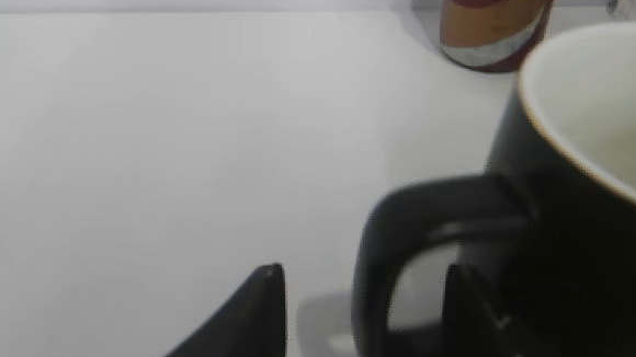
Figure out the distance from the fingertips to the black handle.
About 0.030 metres

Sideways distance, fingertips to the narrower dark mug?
Right by 0.038 metres

